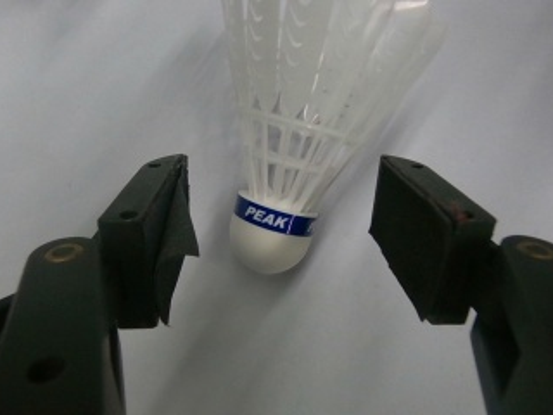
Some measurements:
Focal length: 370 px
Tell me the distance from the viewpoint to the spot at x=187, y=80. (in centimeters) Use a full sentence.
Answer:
The camera is separated from the spot at x=187, y=80 by 12.9 centimeters.
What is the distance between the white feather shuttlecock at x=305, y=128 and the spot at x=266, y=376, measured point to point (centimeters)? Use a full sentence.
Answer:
The white feather shuttlecock at x=305, y=128 and the spot at x=266, y=376 sit about 8.4 centimeters from each other.
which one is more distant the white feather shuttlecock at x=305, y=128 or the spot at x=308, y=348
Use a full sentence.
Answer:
Of the white feather shuttlecock at x=305, y=128 and the spot at x=308, y=348, the camera is farther from the spot at x=308, y=348.
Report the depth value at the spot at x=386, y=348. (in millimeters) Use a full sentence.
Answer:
Seen from the camera, the spot at x=386, y=348 lies at a depth of 132 millimeters.
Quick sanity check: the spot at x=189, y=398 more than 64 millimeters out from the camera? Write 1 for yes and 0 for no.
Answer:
1
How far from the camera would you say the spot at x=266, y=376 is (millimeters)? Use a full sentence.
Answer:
The estimated depth of the spot at x=266, y=376 from the camera is 125 millimeters.
